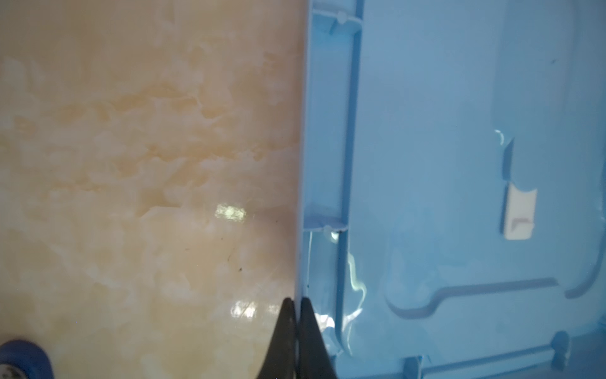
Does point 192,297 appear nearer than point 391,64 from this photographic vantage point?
No

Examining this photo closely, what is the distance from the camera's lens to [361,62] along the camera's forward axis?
0.116m

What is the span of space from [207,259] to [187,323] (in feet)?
0.146

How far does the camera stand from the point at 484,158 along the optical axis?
127 millimetres

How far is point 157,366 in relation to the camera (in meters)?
0.143

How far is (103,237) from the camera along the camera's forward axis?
0.132 m

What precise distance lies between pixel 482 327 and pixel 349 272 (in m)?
0.099

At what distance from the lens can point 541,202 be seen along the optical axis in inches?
5.37

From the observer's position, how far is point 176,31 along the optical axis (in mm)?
121

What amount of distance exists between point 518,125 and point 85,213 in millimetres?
269

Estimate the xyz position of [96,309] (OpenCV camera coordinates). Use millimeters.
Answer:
(-129, 73, 137)

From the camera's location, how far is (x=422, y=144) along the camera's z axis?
4.83 inches

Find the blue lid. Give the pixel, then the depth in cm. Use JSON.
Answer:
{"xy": [426, 147], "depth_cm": 12.3}

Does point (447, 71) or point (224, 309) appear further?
point (224, 309)

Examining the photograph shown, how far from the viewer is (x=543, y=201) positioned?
137mm

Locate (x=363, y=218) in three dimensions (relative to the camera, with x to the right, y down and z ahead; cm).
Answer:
(4.1, 1.6, 12.5)

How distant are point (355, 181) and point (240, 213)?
0.073 m
